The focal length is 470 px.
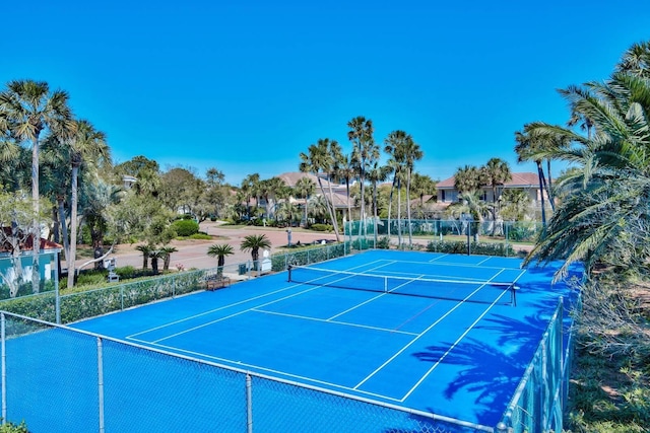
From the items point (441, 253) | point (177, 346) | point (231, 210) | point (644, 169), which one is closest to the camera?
point (644, 169)

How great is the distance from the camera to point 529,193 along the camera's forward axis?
198ft

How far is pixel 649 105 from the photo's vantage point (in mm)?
9453

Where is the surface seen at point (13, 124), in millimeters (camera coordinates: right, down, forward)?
(-12544, -3724, 18859)

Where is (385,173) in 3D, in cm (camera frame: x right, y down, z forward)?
(561, -396, 4344)

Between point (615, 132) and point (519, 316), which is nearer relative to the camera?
point (615, 132)

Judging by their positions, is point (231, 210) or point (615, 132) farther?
point (231, 210)

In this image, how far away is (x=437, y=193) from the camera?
6919 centimetres

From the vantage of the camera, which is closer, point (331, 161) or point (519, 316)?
point (519, 316)

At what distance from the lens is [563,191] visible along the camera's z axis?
16.5 m

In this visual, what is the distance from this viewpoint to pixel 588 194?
396 inches

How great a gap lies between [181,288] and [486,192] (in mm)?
48773

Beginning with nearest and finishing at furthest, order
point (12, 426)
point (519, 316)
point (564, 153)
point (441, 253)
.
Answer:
point (12, 426)
point (564, 153)
point (519, 316)
point (441, 253)

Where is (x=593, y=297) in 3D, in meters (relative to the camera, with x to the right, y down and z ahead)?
(5.35, 1.62, 9.31)

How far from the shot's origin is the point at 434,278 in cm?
2662

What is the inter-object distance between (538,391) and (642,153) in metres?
6.69

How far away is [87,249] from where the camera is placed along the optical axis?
42.2 meters

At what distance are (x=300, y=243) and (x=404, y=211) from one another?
20118 millimetres

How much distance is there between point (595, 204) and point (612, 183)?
69 cm

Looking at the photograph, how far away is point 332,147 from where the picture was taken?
135 feet

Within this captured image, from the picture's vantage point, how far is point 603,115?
34.8 feet

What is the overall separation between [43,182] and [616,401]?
25402mm

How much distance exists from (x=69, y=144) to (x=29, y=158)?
507 cm
